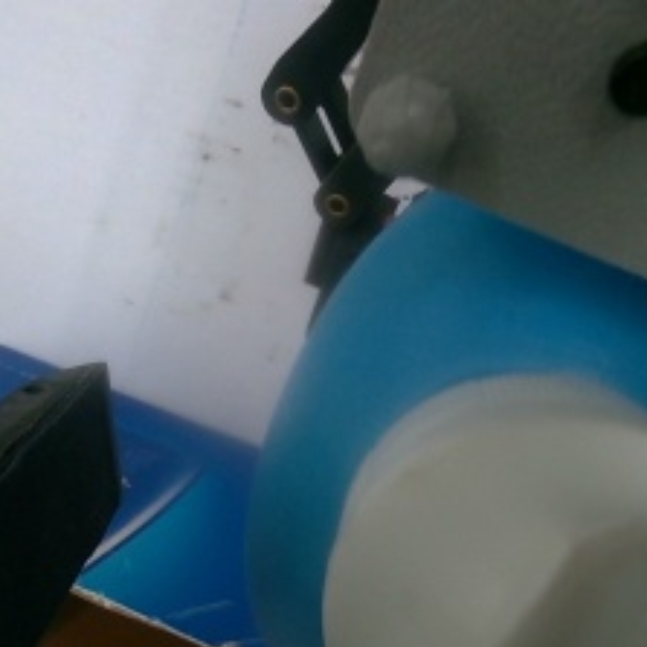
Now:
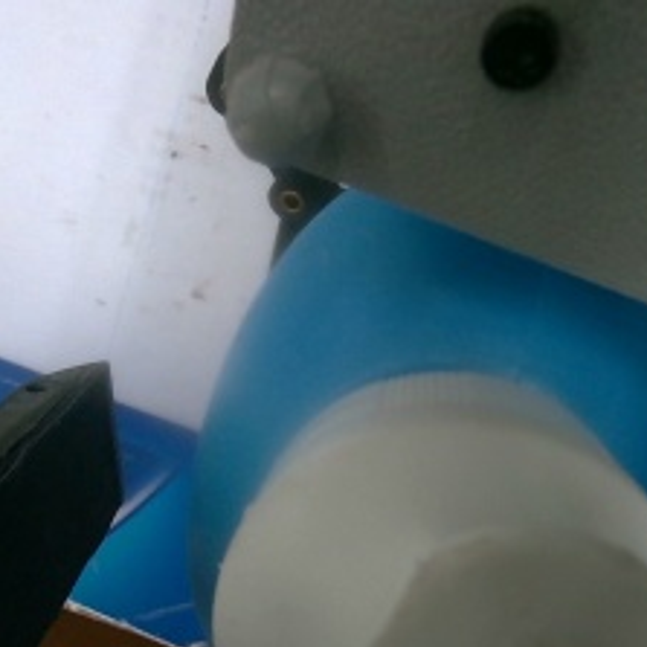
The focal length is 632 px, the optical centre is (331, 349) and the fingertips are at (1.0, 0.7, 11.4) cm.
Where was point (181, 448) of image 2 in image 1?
[208, 448]
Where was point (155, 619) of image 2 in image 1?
[188, 617]
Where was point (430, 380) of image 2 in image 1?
[523, 381]
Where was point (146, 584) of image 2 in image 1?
[177, 583]
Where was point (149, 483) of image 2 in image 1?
[176, 482]
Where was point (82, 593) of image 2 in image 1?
[114, 590]
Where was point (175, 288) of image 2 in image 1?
[203, 290]
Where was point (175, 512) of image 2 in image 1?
[203, 511]
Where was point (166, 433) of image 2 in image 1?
[191, 433]
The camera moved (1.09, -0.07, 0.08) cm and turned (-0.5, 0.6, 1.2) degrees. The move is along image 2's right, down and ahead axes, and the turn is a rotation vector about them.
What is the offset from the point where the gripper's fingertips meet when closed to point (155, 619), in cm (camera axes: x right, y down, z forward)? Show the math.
In image 1: (188, 617)
Lens distortion: small
Corrected for the turn = (188, 617) rotated by (0.5, -0.6, -1.2) degrees = (187, 614)
Parallax in x = 187 - 155 = 32 px
Pixels from centre = 187 - 331 = -144 px
Depth = (focal length × move right - pixels from centre × move ahead) / parallax = (632 × 1.09 - (-144) × 0.08) / 32 = (688.88 - (-11.52)) / 32 = 700.4 / 32 = 21.9 cm
Right of the camera = (x - centre x) × depth / focal length = (155 - 331) × 21.9 / 632 = -6.1 cm
Down from the camera = (y - centre y) × depth / focal length = (619 - 349) × 21.9 / 632 = 9.4 cm
Offset = (right, down, depth) - fingertips = (-6.1, 9.4, 21.9) - (1.0, 0.7, 11.4) = (-7.1, 8.7, 10.5) cm
Would closing now pinch that exact spot? no
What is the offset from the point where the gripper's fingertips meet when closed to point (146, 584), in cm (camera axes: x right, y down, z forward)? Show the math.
In image 1: (177, 583)
Lens distortion: small
Corrected for the turn = (177, 583) rotated by (0.5, -0.6, -1.2) degrees = (175, 581)
Parallax in x = 175 - 146 = 29 px
Pixels from centre = 175 - 331 = -156 px
Depth = (focal length × move right - pixels from centre × move ahead) / parallax = (632 × 1.09 - (-156) × 0.08) / 29 = (688.88 - (-12.48)) / 29 = 701.36 / 29 = 24.2 cm
Right of the camera = (x - centre x) × depth / focal length = (146 - 331) × 24.2 / 632 = -7.1 cm
Down from the camera = (y - centre y) × depth / focal length = (584 - 349) × 24.2 / 632 = 9.0 cm
Offset = (right, down, depth) - fingertips = (-7.1, 9.0, 24.2) - (1.0, 0.7, 11.4) = (-8.1, 8.3, 12.8) cm
Would closing now pinch that exact spot? no
